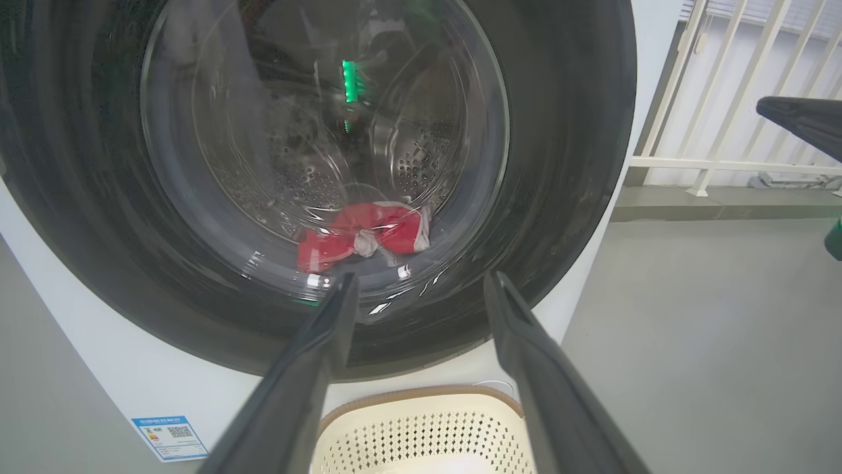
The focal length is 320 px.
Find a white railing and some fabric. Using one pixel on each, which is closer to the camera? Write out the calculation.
White railing: at (718, 139), depth: about 131.0 cm
Fabric: at (372, 226), depth: about 39.9 cm
Depths: 39.9 < 131.0
Closer to the camera: fabric
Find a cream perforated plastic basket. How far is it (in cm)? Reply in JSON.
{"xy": [443, 430], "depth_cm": 46.1}
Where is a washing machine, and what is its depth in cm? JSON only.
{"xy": [226, 195], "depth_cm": 33.4}
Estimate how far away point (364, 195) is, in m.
0.383
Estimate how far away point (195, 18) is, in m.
0.219
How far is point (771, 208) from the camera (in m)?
1.306
